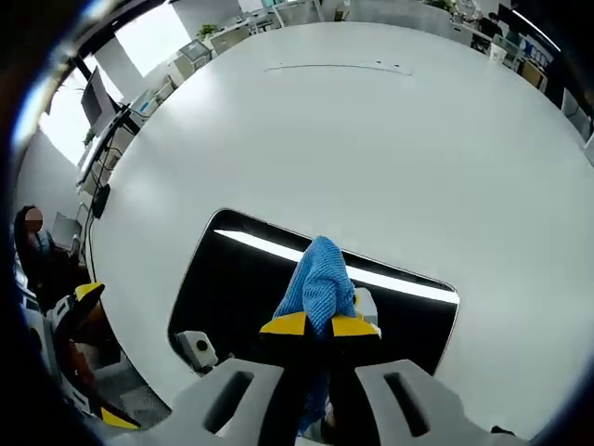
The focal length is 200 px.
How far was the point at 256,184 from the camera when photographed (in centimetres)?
18.7

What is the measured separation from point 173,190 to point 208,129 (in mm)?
113

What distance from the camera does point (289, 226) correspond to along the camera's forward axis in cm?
16.0

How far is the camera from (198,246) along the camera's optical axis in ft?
0.559

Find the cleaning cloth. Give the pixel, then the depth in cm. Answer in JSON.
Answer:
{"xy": [318, 279], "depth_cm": 10.3}

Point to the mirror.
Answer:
(231,287)

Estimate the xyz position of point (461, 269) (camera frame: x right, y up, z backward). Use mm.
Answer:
(124, -35, -118)

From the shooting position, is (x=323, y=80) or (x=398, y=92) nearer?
(x=398, y=92)

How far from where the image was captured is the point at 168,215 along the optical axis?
202 mm

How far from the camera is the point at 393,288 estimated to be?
123 millimetres

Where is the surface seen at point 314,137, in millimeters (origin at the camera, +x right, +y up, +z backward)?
(7, 95, -196)

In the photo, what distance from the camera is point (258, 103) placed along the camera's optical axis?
0.826 feet

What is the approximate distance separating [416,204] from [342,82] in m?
0.226

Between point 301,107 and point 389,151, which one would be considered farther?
point 301,107

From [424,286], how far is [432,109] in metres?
0.229

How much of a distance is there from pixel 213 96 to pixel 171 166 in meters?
0.199

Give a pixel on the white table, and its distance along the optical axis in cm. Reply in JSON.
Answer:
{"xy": [372, 139], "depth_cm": 18.1}

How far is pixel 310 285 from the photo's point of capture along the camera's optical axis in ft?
0.336

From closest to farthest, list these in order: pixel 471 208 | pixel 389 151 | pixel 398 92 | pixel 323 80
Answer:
pixel 471 208 → pixel 389 151 → pixel 398 92 → pixel 323 80

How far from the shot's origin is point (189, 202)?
7.88 inches
